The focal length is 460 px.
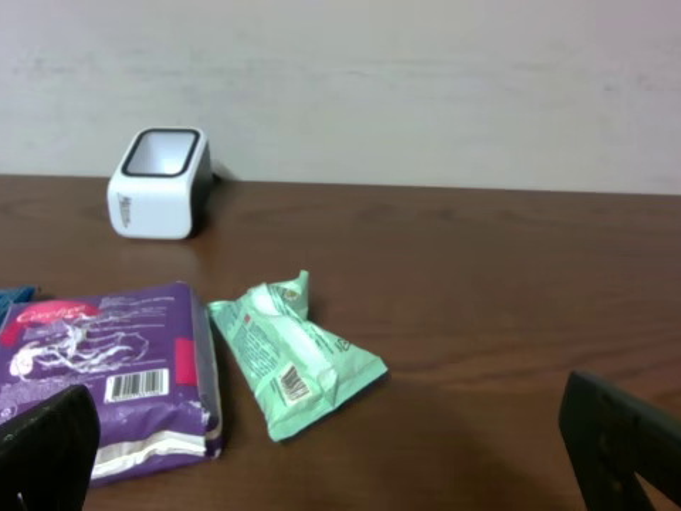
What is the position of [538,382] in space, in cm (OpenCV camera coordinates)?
(13.6, 8.8, 32.3)

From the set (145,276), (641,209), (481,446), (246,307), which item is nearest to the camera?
(481,446)

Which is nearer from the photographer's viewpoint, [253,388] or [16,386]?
[16,386]

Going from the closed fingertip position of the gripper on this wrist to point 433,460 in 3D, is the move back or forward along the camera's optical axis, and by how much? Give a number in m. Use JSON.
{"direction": "forward", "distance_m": 0.174}

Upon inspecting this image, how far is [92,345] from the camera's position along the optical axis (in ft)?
0.85

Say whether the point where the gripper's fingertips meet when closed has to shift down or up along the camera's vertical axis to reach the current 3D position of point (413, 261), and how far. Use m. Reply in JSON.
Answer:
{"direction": "up", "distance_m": 0.028}

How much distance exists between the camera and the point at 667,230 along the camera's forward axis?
517 mm

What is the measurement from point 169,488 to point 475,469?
0.565ft

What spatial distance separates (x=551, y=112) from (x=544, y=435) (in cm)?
40.2

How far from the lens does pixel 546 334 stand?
365mm

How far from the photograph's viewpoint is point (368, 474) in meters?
0.26

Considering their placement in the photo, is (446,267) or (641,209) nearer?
(446,267)

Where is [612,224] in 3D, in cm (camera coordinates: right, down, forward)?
(30.3, -3.4, 52.5)

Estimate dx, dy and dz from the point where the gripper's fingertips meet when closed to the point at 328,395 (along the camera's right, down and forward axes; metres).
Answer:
(-0.003, 0.051, 0.186)

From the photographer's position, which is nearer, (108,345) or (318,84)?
(108,345)

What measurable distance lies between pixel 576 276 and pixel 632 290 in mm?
45

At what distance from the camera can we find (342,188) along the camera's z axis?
599 mm

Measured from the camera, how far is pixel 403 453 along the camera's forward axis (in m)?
0.27

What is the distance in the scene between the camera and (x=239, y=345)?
0.31 m

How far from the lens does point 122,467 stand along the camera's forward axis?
23.5 cm

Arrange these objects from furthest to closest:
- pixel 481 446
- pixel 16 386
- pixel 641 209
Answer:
pixel 641 209, pixel 481 446, pixel 16 386

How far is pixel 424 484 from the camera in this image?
256 millimetres

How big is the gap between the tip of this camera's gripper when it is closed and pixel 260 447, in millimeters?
199

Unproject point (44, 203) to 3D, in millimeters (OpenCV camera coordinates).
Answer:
(-366, -64, 549)

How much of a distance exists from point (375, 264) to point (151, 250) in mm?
227

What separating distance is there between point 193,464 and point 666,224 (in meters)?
0.54

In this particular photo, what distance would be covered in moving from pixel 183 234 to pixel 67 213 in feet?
0.56
